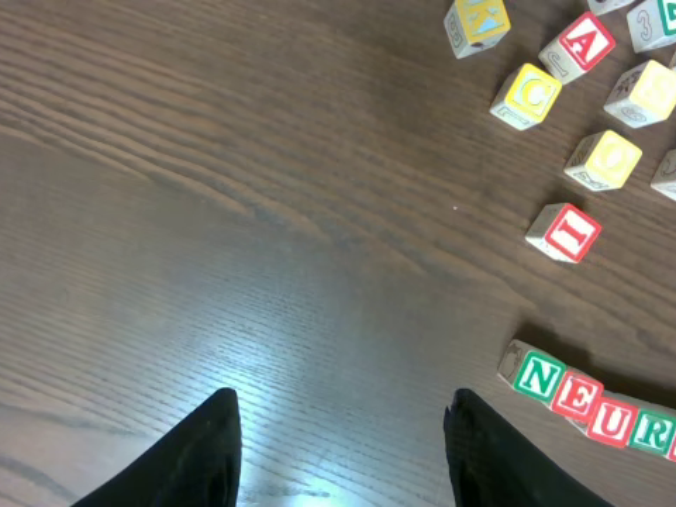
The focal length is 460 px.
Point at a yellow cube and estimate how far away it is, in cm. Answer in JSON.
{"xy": [604, 161], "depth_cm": 30.3}
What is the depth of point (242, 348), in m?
0.336
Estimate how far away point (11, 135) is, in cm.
32.2
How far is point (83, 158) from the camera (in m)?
0.324
